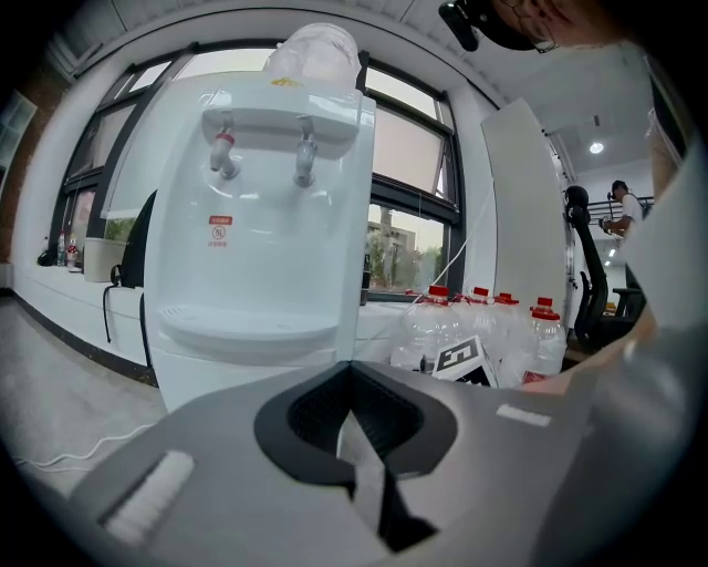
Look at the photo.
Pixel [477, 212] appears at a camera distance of 98 cm.
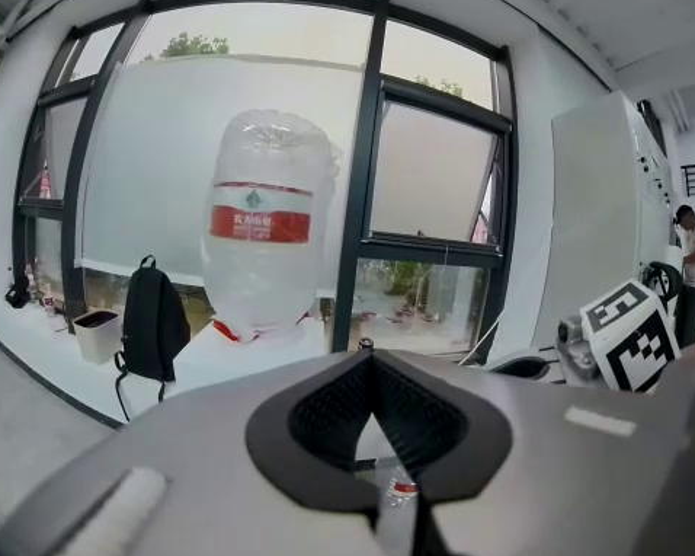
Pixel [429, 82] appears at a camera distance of 90 cm.
